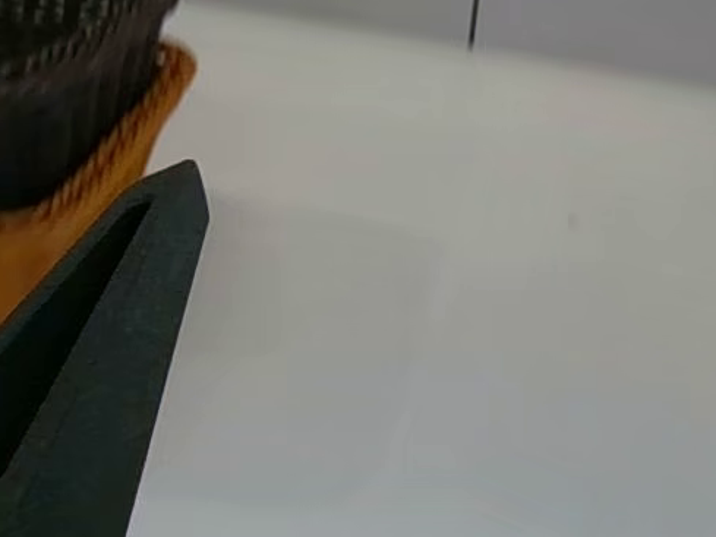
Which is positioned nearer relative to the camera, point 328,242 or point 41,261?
point 41,261

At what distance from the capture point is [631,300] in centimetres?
46.9

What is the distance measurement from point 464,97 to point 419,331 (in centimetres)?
24.0

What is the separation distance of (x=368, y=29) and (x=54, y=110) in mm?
378

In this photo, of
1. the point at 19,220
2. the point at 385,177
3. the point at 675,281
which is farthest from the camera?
the point at 385,177

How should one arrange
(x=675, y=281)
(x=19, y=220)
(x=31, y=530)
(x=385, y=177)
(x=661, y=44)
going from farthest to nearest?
(x=661, y=44) → (x=385, y=177) → (x=675, y=281) → (x=19, y=220) → (x=31, y=530)

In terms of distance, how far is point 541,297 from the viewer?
47.1 cm

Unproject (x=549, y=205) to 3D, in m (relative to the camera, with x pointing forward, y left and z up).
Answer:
(0.535, -0.112, 0.036)

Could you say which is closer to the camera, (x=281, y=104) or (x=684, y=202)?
(x=684, y=202)

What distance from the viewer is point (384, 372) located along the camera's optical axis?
16.81 inches

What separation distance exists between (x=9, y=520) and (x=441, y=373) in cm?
35.7

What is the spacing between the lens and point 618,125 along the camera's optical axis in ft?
2.012

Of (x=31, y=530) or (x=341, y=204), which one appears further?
(x=341, y=204)

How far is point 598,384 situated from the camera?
422mm

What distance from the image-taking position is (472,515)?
36.7 centimetres

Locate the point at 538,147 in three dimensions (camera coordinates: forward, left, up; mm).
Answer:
(586, -115, 77)

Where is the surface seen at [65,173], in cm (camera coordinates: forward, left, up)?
(41.1, 12.0, 4.0)

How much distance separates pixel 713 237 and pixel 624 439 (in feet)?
0.562

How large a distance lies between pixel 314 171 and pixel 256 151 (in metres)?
0.040

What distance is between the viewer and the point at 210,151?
0.570 meters

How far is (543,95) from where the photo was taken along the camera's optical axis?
644 mm

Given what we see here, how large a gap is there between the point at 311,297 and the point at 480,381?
0.096 meters

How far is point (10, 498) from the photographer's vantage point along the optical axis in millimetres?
79
